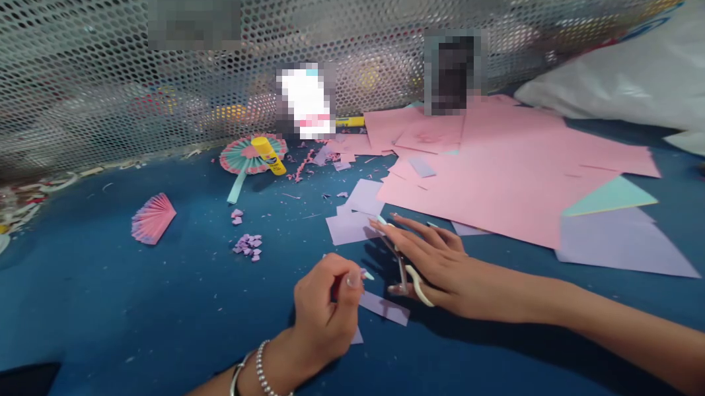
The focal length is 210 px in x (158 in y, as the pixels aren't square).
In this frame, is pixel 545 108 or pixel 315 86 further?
pixel 545 108

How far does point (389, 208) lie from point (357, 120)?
0.836 feet

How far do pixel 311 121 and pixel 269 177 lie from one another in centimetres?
17.3

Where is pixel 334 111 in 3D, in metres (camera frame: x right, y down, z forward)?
(-0.035, -0.237, 0.408)

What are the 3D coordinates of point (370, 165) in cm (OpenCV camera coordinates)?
(3.0, -7.7, 36.9)

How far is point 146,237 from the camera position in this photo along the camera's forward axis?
11.15 inches

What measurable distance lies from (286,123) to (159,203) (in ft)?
0.992

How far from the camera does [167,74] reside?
82.7 cm

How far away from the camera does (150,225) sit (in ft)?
0.966

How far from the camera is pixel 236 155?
0.379 metres

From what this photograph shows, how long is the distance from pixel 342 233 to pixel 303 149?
23.3cm

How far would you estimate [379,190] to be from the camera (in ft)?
1.112

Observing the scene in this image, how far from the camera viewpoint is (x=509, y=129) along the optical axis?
1.312 feet

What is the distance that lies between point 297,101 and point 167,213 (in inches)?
14.28

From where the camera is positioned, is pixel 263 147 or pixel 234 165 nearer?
pixel 263 147

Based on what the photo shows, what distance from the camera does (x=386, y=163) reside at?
0.371 meters

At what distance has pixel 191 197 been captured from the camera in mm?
340

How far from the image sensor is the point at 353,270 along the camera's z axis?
17.7cm

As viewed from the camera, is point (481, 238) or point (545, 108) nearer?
point (481, 238)

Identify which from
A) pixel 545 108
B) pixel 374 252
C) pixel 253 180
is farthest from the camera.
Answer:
pixel 545 108

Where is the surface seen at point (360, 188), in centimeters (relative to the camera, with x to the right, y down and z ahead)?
(1.2, -2.2, 34.2)

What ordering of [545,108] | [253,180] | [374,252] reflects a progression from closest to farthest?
[374,252]
[253,180]
[545,108]

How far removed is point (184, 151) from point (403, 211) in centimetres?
49.7
